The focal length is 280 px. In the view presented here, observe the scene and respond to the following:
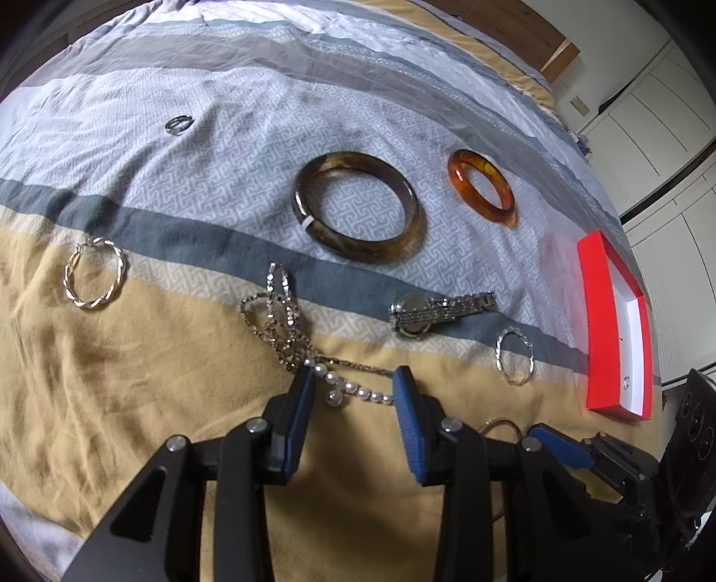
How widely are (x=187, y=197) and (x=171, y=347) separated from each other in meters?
0.08

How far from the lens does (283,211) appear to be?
135 mm

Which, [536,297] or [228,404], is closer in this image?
[228,404]

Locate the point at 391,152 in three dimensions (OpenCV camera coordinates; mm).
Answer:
(27, -107, 177)

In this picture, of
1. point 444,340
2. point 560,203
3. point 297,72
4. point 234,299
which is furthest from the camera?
point 560,203

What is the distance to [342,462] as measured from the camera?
0.333 feet

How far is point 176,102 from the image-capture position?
0.446 feet

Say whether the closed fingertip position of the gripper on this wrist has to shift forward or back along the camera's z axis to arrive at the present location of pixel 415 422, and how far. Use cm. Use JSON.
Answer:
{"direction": "back", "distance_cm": 4.9}

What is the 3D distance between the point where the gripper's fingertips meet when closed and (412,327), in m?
0.04

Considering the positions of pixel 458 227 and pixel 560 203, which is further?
pixel 560 203

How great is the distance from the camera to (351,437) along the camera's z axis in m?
0.11

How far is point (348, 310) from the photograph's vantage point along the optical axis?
0.428 feet

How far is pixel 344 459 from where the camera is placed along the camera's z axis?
0.336 ft

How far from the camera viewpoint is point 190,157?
126 millimetres

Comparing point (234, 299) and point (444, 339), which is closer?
point (234, 299)

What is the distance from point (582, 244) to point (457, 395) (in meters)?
0.28

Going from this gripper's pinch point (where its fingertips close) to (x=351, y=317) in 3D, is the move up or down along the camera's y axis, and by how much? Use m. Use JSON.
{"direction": "up", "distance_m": 0.027}

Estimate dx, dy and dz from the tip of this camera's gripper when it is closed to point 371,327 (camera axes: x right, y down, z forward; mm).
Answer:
(9, -23, 0)

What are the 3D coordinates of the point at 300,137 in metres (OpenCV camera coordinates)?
(-0.035, -0.107, 0.154)

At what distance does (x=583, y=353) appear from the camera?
0.640 ft

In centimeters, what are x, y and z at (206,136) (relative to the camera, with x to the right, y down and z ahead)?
(-9.4, -10.5, 13.3)

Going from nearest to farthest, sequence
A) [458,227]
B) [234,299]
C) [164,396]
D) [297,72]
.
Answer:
[164,396] < [234,299] < [458,227] < [297,72]

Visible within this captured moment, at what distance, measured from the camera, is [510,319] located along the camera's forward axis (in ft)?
0.54

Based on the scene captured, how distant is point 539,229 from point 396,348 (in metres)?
0.21

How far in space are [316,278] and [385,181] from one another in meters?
0.08

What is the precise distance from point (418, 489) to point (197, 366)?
11.5 cm

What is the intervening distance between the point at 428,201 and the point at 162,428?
190 millimetres
